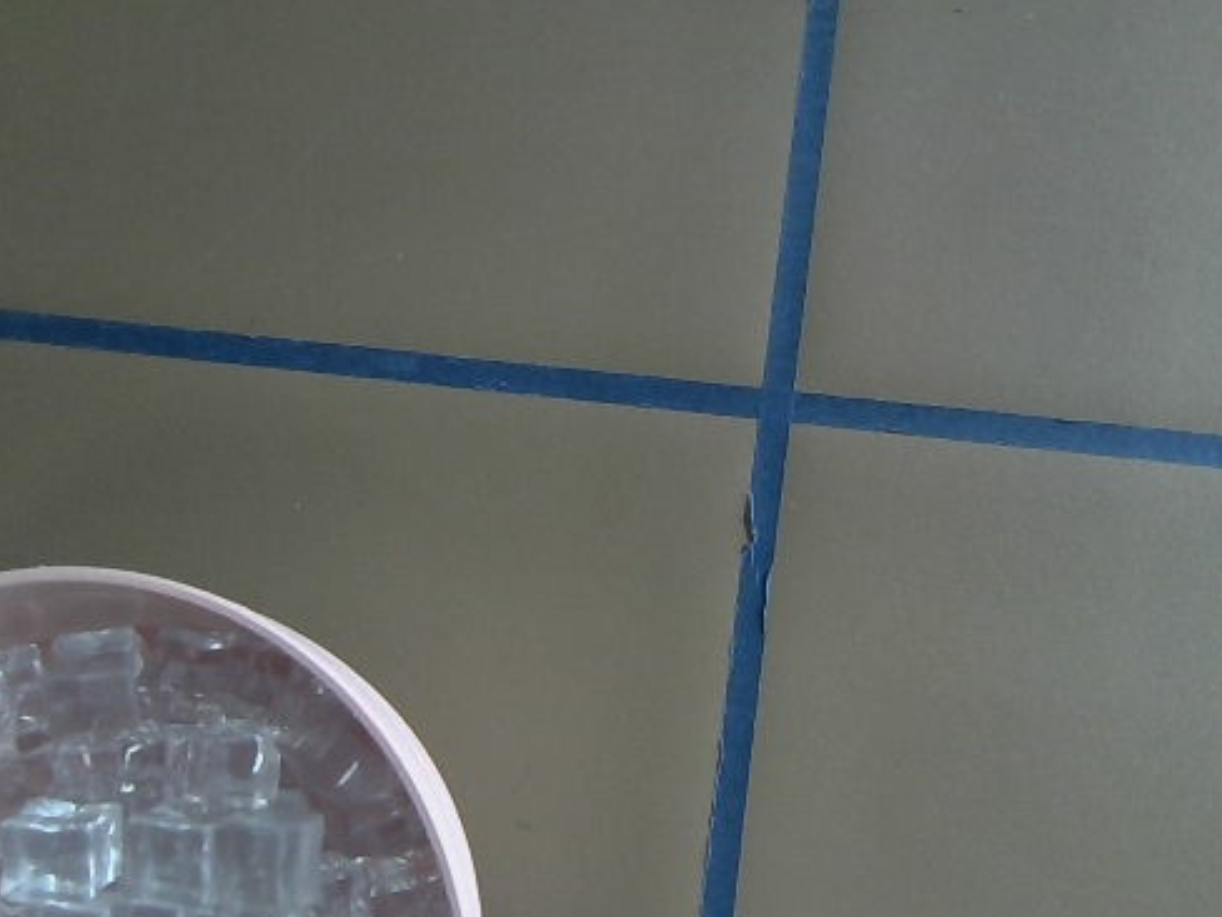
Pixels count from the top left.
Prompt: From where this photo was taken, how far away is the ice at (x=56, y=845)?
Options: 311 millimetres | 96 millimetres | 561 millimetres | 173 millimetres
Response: 311 millimetres

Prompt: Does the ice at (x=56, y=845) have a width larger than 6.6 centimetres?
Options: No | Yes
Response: No

